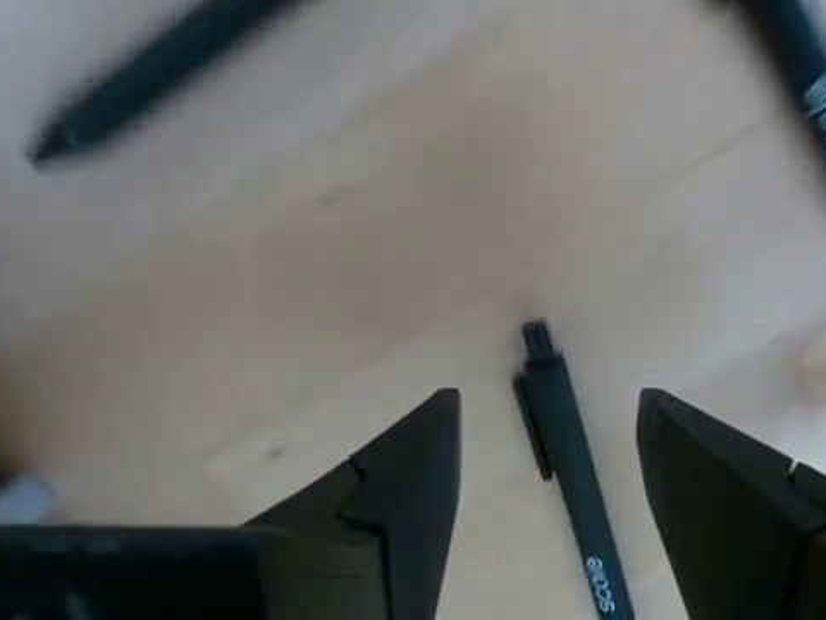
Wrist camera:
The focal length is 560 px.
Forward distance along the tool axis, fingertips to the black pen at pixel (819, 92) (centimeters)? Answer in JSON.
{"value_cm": 3.2}
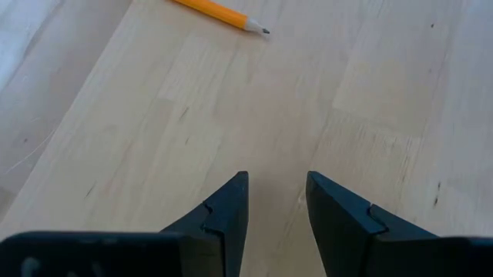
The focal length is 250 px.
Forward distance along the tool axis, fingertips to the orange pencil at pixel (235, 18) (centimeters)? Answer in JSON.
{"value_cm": 6.7}
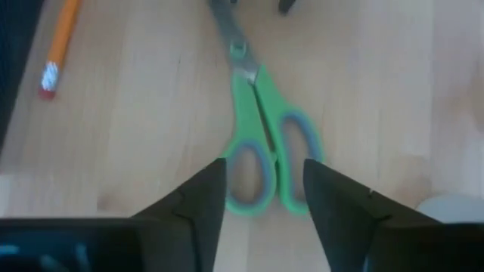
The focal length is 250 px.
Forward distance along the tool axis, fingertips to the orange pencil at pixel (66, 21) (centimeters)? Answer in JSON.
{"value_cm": 5.5}
